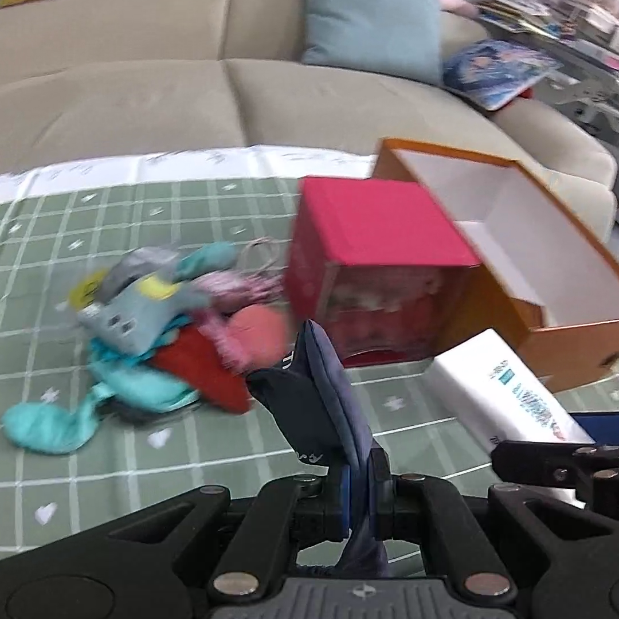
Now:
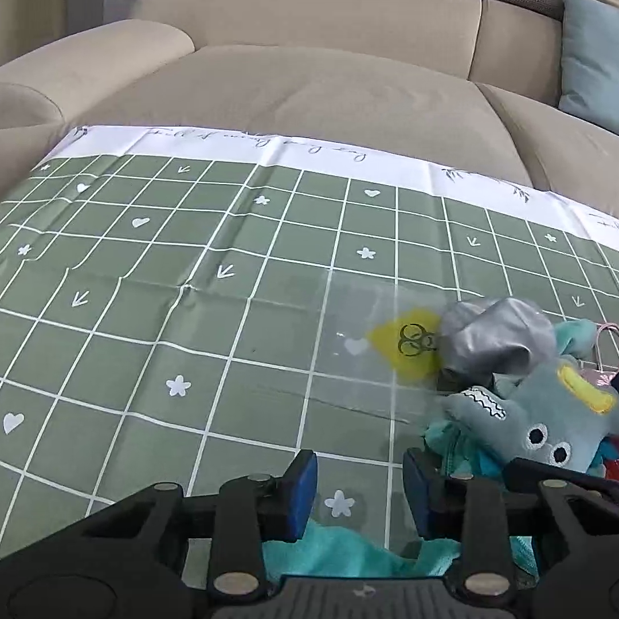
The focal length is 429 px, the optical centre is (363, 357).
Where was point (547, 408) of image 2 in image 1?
[123, 304]
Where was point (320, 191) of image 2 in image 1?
[54, 208]
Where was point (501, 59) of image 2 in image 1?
[250, 31]
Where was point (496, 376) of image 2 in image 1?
[115, 297]
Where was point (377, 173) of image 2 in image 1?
[96, 180]
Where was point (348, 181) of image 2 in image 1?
[75, 194]
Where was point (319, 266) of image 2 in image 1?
[45, 264]
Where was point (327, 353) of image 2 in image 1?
[46, 315]
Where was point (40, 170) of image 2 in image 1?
out of view
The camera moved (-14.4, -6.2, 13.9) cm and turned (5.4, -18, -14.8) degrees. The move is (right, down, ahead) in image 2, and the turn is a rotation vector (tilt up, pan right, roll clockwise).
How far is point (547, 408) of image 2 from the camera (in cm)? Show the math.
In image 1: (123, 304)
Lens distortion: too large to triangulate
Estimated depth ≈ 16.7 cm
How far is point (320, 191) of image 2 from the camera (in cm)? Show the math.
In image 1: (54, 208)
Lens distortion: too large to triangulate
Estimated depth ≈ 36.6 cm
